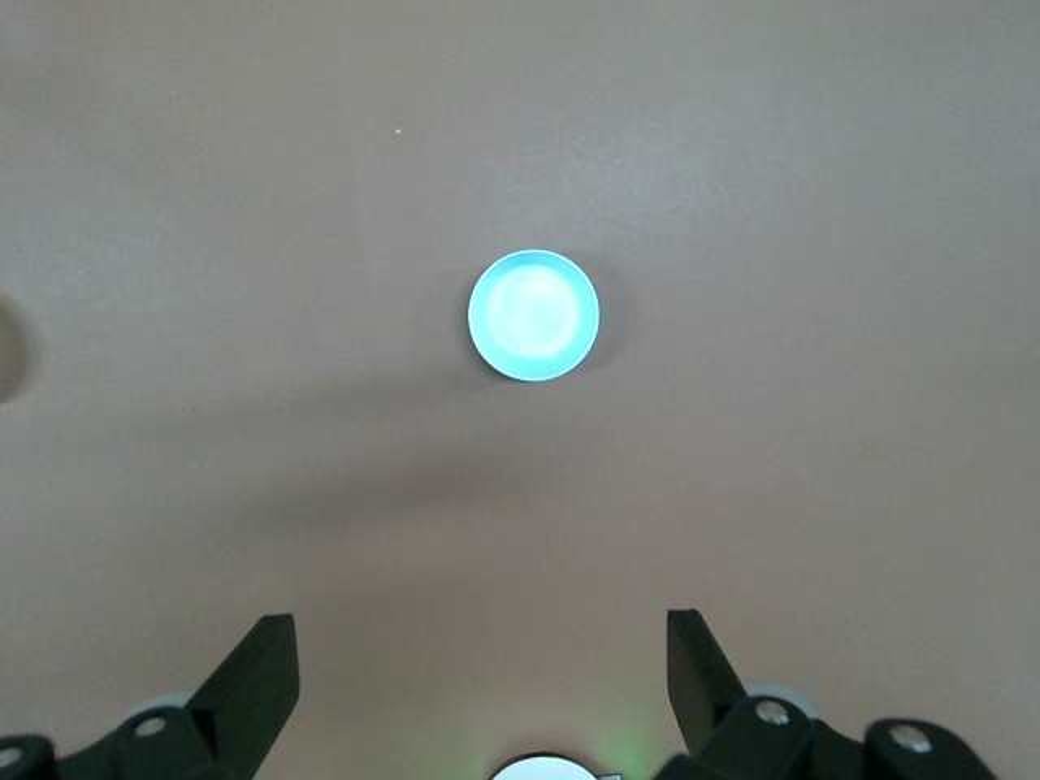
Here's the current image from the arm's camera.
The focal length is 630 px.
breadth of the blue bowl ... 125 millimetres.
